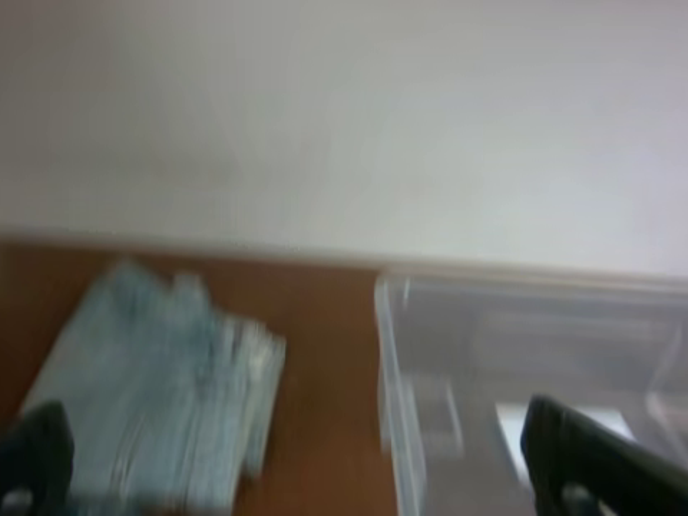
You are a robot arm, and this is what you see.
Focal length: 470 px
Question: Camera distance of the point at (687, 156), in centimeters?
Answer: 60.7 centimeters.

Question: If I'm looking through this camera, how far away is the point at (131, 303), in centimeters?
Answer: 47.9 centimeters.

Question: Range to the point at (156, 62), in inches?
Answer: 20.9 inches.

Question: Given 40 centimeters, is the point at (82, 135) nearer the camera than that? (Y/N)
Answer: N.

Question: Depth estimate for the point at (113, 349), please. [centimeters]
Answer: 43.9 centimeters.

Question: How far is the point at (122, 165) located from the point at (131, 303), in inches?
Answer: 8.9 inches.

